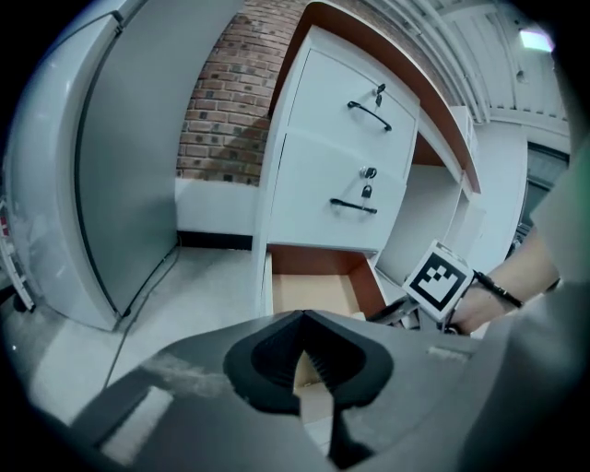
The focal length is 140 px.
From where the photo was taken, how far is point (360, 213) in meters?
0.268

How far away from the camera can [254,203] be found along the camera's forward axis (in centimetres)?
66.5

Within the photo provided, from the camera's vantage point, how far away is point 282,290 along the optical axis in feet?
1.127

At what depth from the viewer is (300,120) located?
0.175m

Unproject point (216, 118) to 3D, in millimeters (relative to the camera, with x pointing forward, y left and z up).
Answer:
(472, 376, 562)

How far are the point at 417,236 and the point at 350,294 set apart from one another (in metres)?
0.597

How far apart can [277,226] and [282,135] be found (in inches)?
5.74

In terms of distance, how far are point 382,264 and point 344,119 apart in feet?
2.987

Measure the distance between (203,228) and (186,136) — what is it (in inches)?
17.85

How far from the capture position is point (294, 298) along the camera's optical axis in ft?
1.109

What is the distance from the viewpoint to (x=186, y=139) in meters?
0.466

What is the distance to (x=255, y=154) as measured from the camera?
23.66 inches

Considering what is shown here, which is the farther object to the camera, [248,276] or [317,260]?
[248,276]

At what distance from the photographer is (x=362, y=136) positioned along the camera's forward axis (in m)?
0.210

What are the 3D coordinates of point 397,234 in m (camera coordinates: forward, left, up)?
(0.760, -0.626, 0.028)

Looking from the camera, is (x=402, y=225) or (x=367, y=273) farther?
(x=402, y=225)

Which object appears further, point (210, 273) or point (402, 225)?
point (402, 225)

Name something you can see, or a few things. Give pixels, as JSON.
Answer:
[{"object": "dark band", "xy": [498, 288]}]
